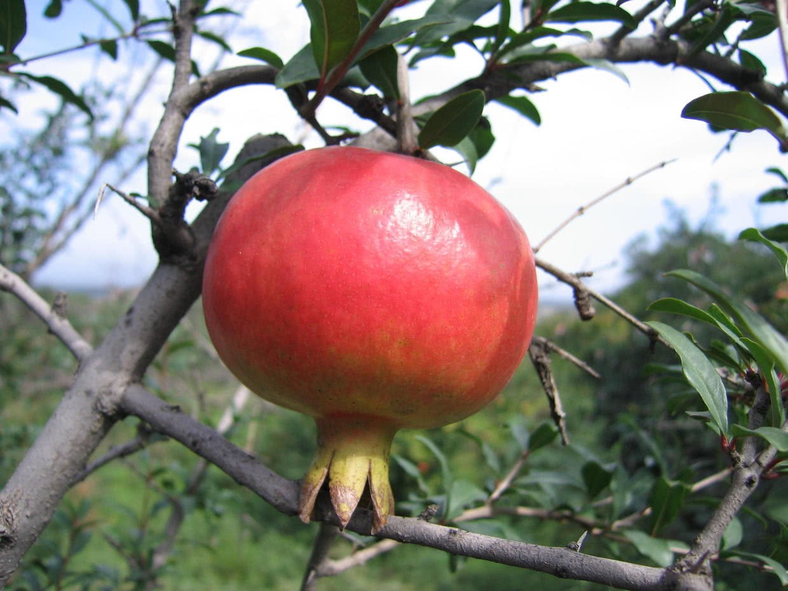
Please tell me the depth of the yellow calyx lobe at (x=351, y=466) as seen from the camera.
Looks like 20.9 centimetres.
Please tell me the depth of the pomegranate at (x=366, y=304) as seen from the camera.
Looks like 18.7 centimetres.
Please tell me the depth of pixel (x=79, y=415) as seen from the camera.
Looks like 23.8 centimetres.
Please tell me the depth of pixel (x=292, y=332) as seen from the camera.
Looks like 19.0 centimetres.
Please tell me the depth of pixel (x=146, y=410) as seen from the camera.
Looks like 23.3 centimetres.
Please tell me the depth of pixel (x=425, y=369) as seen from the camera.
Looks like 19.3 centimetres.
